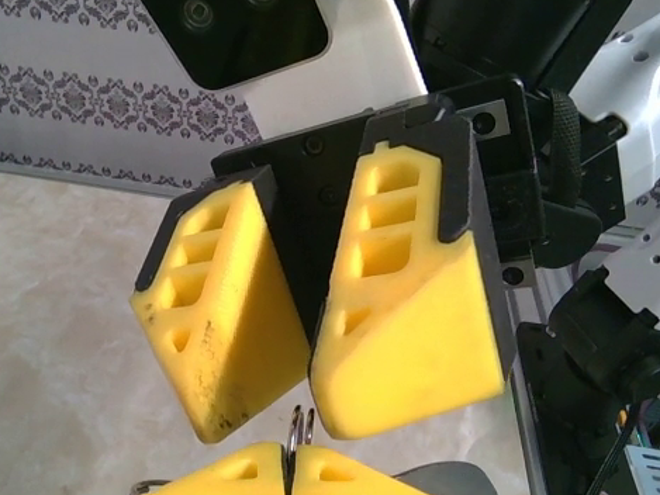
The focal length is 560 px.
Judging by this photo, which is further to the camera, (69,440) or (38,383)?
(38,383)

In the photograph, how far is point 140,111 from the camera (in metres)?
0.713

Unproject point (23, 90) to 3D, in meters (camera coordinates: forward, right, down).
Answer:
(0.706, -0.405, -0.208)

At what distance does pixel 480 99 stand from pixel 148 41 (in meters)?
0.600

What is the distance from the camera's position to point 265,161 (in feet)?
0.516

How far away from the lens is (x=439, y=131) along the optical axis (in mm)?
124

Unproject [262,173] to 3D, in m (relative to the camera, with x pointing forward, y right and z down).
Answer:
(0.146, -0.018, -0.019)

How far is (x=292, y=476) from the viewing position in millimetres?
78

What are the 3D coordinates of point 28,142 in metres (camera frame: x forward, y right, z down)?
(0.755, -0.426, -0.149)

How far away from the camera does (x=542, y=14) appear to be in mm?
193

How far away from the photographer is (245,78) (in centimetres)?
15.1

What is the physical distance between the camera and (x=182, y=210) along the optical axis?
0.142m

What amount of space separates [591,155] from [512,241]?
4.66 inches

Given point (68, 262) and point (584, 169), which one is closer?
point (584, 169)

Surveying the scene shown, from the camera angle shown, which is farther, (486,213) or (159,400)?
(159,400)

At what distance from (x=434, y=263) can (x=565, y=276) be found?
2.067ft

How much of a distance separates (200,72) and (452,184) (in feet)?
0.263

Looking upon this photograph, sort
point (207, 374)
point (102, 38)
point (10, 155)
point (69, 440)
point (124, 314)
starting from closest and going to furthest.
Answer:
point (207, 374), point (69, 440), point (124, 314), point (102, 38), point (10, 155)

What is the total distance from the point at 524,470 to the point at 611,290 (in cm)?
16.4

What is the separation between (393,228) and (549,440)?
44.5cm

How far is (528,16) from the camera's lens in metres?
0.194

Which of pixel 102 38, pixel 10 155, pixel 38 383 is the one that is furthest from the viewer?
pixel 10 155

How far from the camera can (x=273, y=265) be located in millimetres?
141
